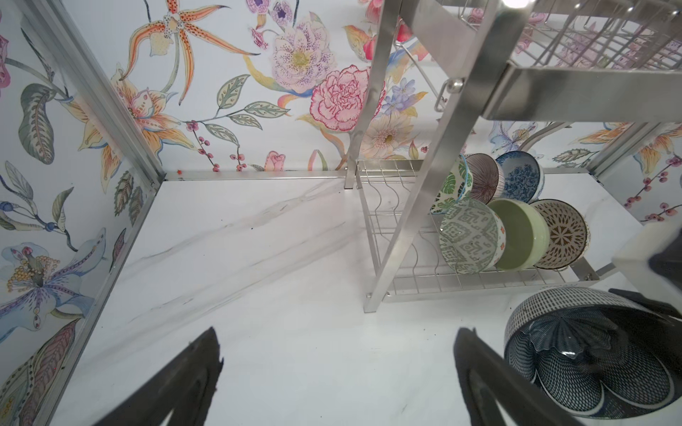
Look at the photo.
[request] Could you tell me how far to the left or right the plain green bowl at column 526, row 228 is from the fingers (cm)? Answer in JSON. Positive means right.
[reply] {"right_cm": 28.9}
[request] Going 50 cm along the direction the fingers point: short of the plain green bowl at column 526, row 228 still? Answer in JSON.
[reply] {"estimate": false}
